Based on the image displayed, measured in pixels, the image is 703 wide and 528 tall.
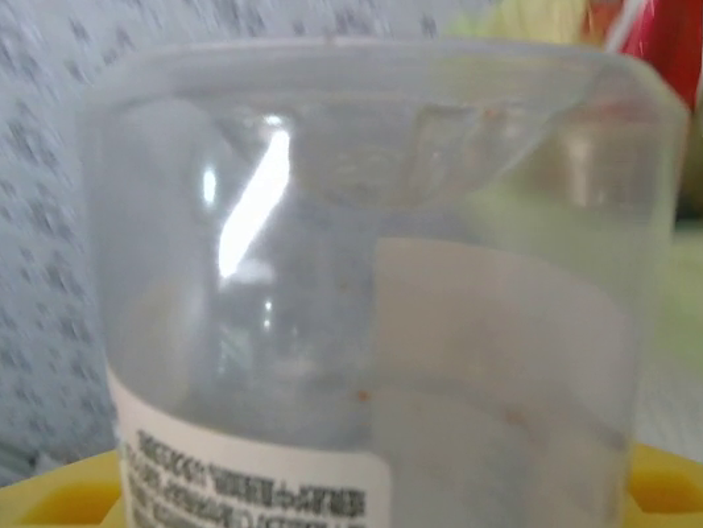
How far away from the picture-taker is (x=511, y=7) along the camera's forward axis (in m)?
0.294

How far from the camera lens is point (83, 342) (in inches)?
25.47

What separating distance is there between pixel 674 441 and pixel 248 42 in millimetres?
383

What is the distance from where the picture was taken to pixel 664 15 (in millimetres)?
251

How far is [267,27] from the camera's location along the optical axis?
38.6 cm

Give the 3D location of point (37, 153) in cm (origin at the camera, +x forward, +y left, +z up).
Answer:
(46.1, 28.2, 9.9)

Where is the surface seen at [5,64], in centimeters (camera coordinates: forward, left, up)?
(40.6, 27.4, 15.9)

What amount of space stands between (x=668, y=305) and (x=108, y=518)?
14.9cm

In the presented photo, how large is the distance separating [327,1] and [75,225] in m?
0.333

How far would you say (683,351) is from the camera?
0.506ft

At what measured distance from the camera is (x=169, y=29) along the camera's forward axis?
0.388m

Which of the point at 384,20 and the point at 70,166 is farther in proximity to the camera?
the point at 70,166

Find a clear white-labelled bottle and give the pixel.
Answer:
(372,333)

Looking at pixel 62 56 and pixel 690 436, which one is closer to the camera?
pixel 690 436

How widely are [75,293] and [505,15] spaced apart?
0.529 meters

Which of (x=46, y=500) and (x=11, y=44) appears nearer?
(x=46, y=500)

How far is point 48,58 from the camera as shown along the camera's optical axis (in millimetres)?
403

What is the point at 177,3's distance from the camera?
14.78 inches
